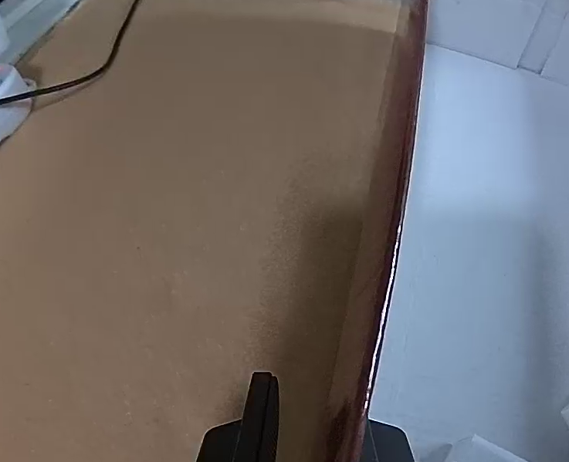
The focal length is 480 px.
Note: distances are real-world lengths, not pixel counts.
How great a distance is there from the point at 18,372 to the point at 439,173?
21.8 cm

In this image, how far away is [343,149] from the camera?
238mm

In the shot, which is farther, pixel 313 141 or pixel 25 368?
pixel 313 141

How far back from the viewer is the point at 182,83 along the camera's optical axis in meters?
0.264

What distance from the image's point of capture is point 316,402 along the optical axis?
0.173 meters

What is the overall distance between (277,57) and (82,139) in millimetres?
124

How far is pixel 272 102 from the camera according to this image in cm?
25.5

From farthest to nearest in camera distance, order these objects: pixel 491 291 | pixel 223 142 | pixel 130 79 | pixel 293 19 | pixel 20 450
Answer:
pixel 293 19
pixel 130 79
pixel 223 142
pixel 491 291
pixel 20 450

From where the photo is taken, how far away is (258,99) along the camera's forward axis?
25.6 centimetres

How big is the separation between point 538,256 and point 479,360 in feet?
0.213

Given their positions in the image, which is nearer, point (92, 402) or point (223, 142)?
point (92, 402)

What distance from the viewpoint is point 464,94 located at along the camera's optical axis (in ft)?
0.861

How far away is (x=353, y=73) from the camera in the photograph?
10.64 inches

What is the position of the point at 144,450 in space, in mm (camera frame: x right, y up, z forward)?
(-54, -82, 162)

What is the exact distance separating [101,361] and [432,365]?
0.135 m

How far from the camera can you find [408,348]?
18.3cm

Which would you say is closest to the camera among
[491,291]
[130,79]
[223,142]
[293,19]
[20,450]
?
[20,450]

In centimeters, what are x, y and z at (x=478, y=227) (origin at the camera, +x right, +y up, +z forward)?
(9.2, 0.2, 21.3)

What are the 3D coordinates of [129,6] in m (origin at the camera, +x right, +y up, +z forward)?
(-0.116, 0.168, 0.312)

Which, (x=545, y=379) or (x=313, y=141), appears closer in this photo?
(x=545, y=379)

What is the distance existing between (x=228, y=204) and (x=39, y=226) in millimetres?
96

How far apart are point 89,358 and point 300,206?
116 mm

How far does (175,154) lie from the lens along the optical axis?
23.5 centimetres
